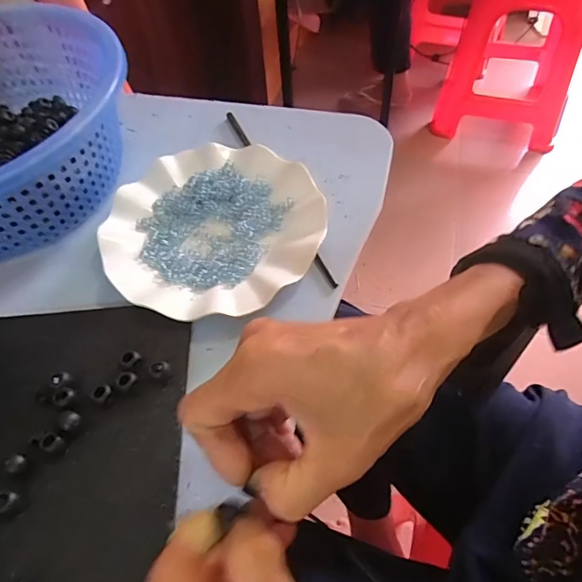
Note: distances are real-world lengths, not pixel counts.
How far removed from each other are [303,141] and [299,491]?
0.354 metres

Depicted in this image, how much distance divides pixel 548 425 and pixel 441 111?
1443 millimetres

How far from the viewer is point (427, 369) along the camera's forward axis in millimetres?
196

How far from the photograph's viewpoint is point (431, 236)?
4.556ft

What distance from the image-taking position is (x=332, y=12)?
1.719m

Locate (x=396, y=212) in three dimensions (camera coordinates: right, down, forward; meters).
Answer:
(0.323, -0.241, 1.404)

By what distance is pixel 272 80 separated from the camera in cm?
158.0

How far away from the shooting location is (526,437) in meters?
0.385

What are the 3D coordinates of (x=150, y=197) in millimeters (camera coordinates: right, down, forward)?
(-127, -85, 414)

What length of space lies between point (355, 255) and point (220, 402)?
213 mm

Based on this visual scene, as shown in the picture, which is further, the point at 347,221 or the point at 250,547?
the point at 347,221

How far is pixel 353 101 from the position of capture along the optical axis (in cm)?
178.9

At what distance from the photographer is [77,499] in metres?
0.275

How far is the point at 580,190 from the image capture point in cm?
25.0

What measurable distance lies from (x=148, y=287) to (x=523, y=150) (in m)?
1.566

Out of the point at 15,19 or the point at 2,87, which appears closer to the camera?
the point at 15,19

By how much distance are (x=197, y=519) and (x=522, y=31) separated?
7.341 ft

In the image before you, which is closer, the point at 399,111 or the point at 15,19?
the point at 15,19

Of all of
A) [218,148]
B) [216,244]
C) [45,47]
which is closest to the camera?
[216,244]

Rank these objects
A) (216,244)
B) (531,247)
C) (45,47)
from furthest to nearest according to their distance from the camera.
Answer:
1. (45,47)
2. (216,244)
3. (531,247)

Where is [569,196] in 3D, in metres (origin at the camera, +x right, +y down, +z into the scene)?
(0.150, -0.051, 0.247)

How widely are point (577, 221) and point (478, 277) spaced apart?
0.200 ft

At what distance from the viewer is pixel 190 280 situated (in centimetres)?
36.2
